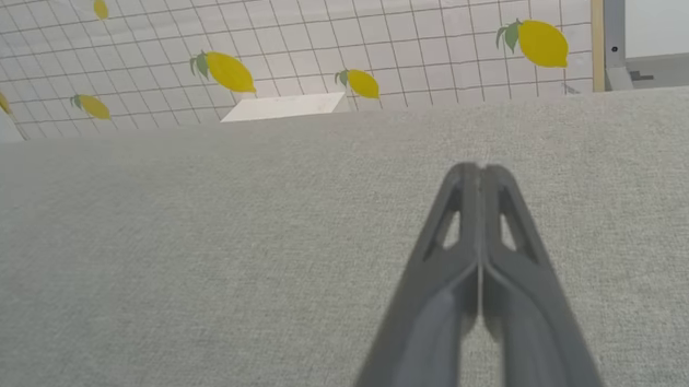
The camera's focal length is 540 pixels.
Input: is pixel (682, 232) further away than 10 cm from cam
Yes or no?
Output: yes
Input: I need to know which of pixel (604, 253) and pixel (160, 103) is farther from the camera.
Output: The more distant is pixel (160, 103).
Input: Pixel (7, 122) is how far from the camera? Round it.
Output: It's 138 cm away.
Input: What's the spatial distance between pixel (167, 276) and pixel (160, 103)? Round it.
Output: I'd say 93 cm.
Input: Using depth, how far is pixel (682, 232) from pixel (136, 127)? Round it.
Output: Approximately 119 cm.
Input: Pixel (300, 353) or pixel (167, 276): which one is farther away from the camera?
Output: The more distant is pixel (167, 276).
Input: Pixel (136, 127) — depth? Round it.
Output: Estimated at 126 cm.
Input: So how far is pixel (7, 122) from pixel (604, 253)? Round it.
Output: It comes to 145 cm.
